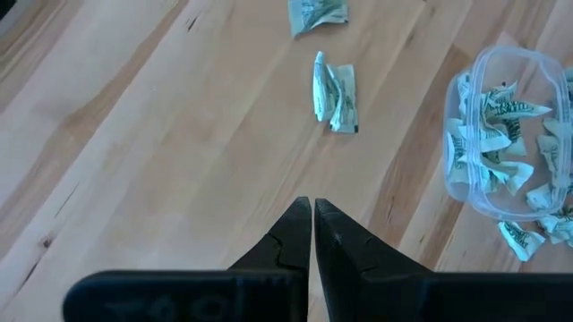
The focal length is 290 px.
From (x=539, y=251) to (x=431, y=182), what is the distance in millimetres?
146

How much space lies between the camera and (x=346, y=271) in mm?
67

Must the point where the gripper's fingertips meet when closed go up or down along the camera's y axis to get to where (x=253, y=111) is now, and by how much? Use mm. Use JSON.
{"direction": "up", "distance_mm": 64}

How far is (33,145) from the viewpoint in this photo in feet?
0.685

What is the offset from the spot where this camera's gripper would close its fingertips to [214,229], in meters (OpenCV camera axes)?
(-0.070, 0.033, 0.123)

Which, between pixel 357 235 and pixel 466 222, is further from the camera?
pixel 466 222

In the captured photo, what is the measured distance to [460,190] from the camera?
28.1cm

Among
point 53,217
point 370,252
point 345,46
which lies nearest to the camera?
point 370,252

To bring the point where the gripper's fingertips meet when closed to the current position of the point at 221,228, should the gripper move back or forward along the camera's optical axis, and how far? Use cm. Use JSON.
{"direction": "forward", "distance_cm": 12.4}

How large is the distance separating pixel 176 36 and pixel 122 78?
0.055 m

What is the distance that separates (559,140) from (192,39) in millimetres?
380

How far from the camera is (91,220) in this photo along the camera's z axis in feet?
0.702

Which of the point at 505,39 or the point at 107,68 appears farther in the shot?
the point at 505,39

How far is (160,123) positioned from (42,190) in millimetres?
95

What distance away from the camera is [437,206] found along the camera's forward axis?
0.277 meters

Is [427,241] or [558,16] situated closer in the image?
[427,241]

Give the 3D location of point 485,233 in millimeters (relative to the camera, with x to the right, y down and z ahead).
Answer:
(197, 70, 287)

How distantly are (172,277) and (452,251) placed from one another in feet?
1.003

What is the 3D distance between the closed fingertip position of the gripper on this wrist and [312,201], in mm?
143

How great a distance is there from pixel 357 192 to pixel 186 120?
15.9 cm

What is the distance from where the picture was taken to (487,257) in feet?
0.937

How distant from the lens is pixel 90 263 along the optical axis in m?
0.212

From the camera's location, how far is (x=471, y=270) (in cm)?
28.1

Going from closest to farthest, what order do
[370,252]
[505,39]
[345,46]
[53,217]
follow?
[370,252] < [53,217] < [345,46] < [505,39]

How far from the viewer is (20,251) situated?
20.3cm

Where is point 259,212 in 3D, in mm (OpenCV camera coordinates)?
(-24, 40, 241)

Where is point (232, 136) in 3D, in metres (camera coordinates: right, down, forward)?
(-0.046, -0.023, 0.240)
